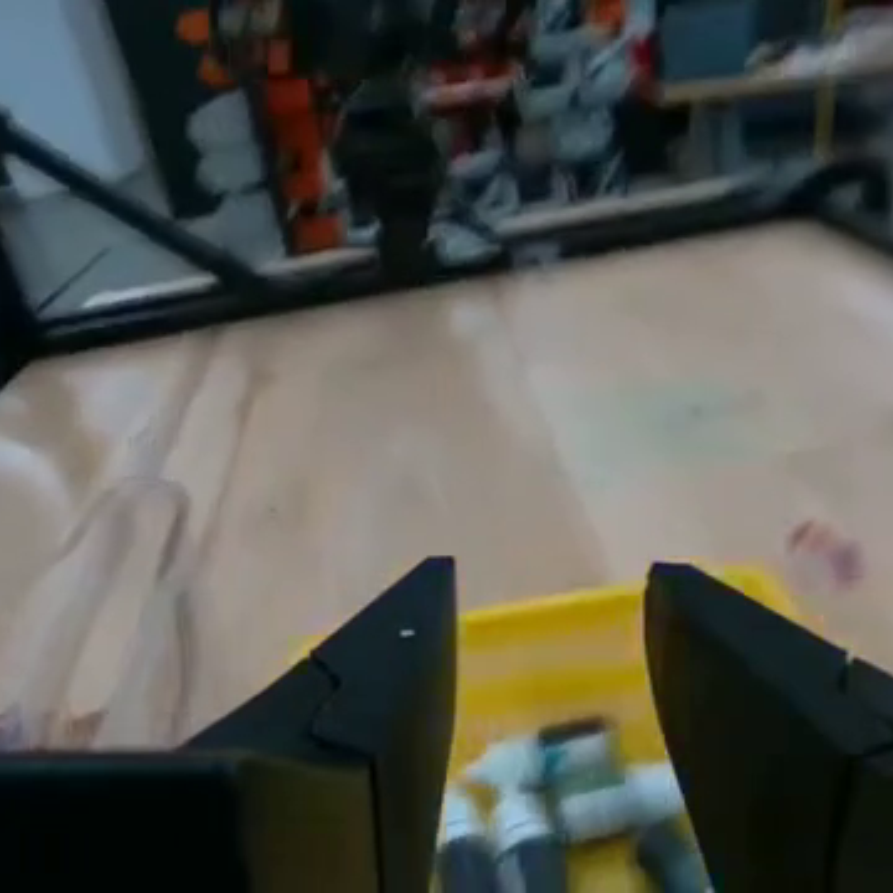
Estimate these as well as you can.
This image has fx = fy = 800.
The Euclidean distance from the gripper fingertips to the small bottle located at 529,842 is 0.149 m.
